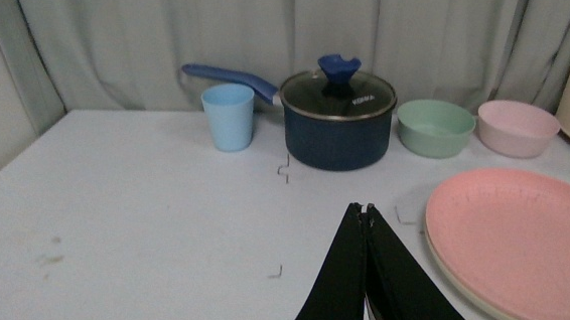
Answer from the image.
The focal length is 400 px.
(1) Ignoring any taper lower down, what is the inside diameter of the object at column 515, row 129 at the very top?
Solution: roughly 11 cm
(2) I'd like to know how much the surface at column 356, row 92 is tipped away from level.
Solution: roughly 6 deg
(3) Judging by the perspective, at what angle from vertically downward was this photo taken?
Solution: roughly 56 deg
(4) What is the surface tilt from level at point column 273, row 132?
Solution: roughly 0 deg
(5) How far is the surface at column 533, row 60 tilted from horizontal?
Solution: roughly 84 deg
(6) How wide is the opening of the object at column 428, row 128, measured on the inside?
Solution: roughly 11 cm
